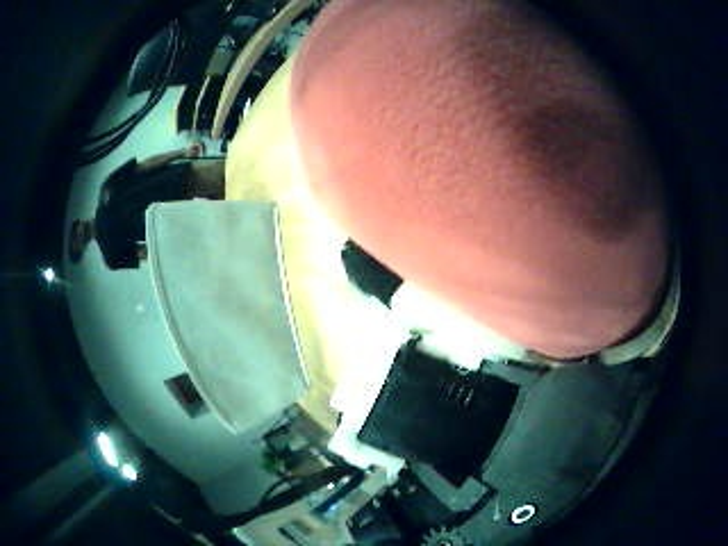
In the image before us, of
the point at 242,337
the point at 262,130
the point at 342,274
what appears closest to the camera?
the point at 342,274

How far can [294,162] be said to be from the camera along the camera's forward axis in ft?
0.53

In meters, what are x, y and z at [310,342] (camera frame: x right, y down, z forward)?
(-0.071, 0.101, 0.217)

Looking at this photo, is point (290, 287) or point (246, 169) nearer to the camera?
point (290, 287)

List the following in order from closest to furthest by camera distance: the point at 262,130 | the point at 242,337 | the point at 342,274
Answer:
the point at 342,274, the point at 242,337, the point at 262,130

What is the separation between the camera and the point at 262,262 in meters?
0.19

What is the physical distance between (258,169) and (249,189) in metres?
0.06

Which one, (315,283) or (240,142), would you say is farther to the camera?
(240,142)

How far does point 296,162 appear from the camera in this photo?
0.518ft

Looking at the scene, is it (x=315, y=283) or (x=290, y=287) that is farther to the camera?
(x=290, y=287)

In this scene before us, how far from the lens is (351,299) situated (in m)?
0.14

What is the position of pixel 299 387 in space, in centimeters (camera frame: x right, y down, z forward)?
(-10.7, 20.1, 24.1)

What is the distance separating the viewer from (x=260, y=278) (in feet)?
0.63

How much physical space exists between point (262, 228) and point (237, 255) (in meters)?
0.04

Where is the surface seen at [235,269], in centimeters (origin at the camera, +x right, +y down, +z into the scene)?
(-14.5, 0.1, 16.7)

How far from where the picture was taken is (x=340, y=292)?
15.2 cm

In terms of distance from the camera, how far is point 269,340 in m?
0.20

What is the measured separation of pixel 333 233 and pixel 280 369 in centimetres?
21.8

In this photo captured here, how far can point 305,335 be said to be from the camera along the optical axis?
0.22m

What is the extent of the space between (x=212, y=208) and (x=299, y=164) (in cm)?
10.6

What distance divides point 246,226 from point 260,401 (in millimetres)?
247

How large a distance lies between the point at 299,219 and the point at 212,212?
0.326 ft

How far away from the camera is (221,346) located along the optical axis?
0.15m
